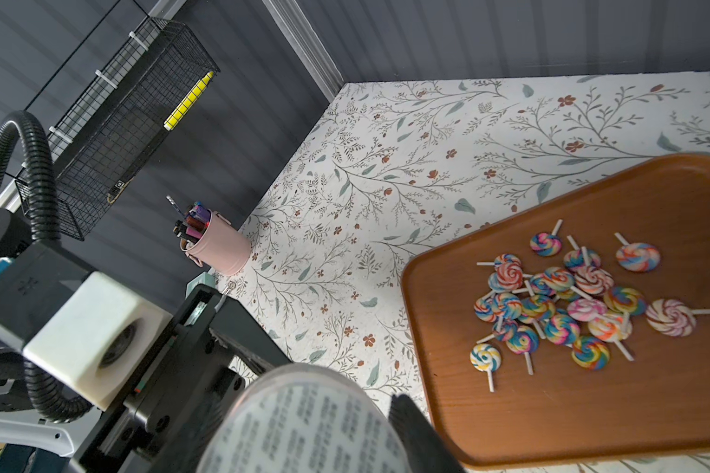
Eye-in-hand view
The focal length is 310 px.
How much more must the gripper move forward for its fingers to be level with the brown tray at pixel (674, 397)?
~3.8 inches
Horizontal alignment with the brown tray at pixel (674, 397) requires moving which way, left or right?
right
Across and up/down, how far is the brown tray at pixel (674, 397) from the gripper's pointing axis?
right 10.6 inches and down 4.6 inches
